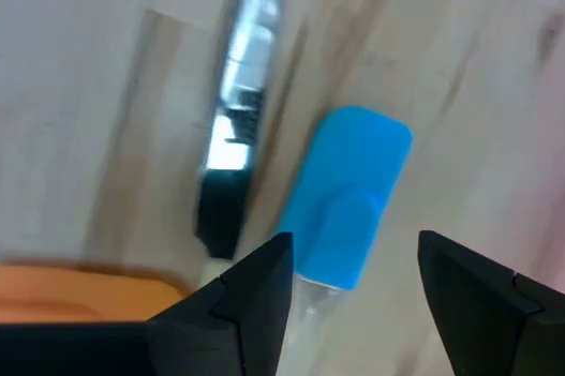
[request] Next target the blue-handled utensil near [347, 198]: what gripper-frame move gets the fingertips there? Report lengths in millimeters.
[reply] left 4 mm, up 12 mm, forward 13 mm
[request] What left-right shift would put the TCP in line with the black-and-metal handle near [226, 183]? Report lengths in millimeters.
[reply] left 44 mm
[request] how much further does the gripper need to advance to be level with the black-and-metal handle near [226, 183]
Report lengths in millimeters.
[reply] 10 mm
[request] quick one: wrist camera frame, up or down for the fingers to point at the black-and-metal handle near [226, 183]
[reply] up
